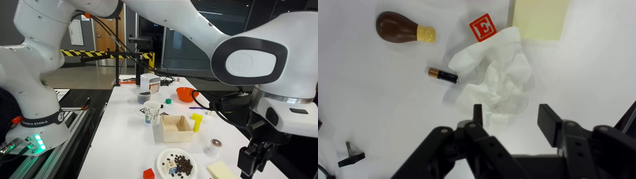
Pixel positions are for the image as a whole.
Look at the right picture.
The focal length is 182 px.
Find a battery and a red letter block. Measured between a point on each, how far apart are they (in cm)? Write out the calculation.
Battery: pixel (443, 75), depth ≈ 29.2 cm
Red letter block: pixel (483, 28), depth ≈ 24.7 cm
Gap in the image plane ≈ 8.7 cm
Depth gap = 29.2 - 24.7 = 4.5 cm
Straight-line distance = sqrt(gap in the image plane^2 + depth gap^2) = sqrt(8.7^2 + 4.5^2) = 9.8 cm
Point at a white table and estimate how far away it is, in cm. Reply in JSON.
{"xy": [399, 109], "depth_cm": 33.2}
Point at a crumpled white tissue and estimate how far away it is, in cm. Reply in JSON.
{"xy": [501, 82], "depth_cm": 30.7}
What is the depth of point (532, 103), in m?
0.339
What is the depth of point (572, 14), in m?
0.273
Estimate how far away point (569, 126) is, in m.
0.122
